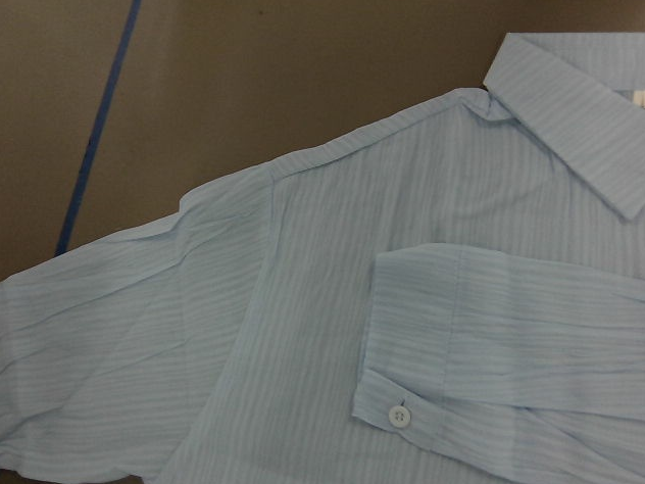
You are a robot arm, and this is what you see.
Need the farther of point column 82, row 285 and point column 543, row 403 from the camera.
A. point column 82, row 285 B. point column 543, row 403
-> A. point column 82, row 285
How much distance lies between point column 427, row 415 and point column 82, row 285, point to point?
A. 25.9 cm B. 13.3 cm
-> A. 25.9 cm
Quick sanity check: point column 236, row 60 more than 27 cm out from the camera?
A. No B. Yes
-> B. Yes
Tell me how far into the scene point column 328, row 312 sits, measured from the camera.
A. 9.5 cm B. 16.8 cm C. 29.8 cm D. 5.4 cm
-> C. 29.8 cm
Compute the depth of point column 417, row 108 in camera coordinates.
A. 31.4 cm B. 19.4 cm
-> A. 31.4 cm
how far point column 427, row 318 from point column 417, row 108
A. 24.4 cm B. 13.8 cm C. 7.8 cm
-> B. 13.8 cm
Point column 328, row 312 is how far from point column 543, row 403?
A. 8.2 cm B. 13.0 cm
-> B. 13.0 cm
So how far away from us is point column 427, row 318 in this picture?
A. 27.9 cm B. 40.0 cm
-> A. 27.9 cm
